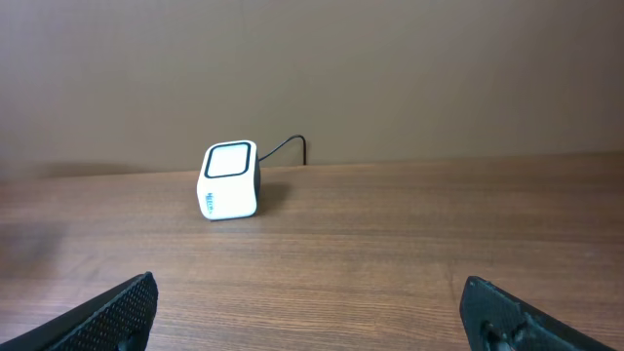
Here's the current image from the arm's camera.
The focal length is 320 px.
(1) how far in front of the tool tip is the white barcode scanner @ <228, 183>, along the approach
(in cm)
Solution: about 35.8 cm
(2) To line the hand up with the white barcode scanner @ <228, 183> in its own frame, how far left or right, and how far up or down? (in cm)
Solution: 12.4 cm to the left, 14.0 cm down
